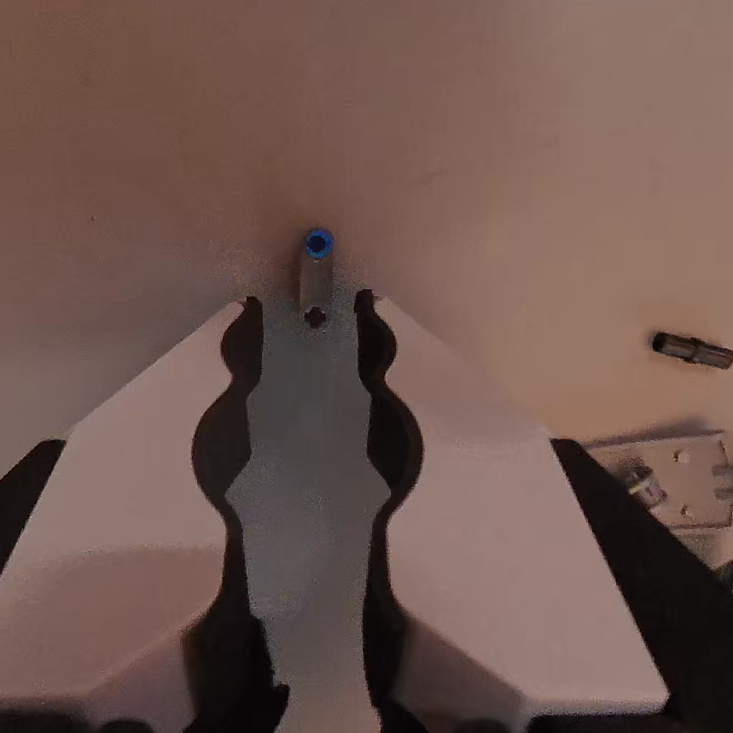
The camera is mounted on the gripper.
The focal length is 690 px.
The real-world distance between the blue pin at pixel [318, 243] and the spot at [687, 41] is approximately 8.8 cm.
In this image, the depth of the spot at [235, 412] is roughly 10.6 cm.
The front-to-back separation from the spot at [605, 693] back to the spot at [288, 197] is 9.0 cm.
